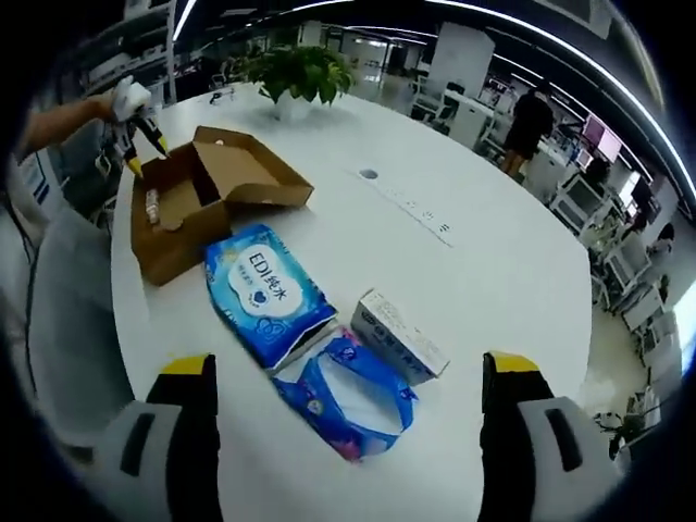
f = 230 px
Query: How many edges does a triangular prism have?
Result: Nine edges
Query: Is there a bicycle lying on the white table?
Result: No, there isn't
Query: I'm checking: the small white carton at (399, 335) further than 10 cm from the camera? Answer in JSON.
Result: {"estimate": true}
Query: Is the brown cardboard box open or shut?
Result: Open
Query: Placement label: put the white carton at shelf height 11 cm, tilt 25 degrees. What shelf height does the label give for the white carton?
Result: The label gives a shelf height of 11 cm.
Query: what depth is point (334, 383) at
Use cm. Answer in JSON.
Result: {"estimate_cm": 18.7}
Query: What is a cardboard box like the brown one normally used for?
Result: It is used for packing, storing or shipping things.
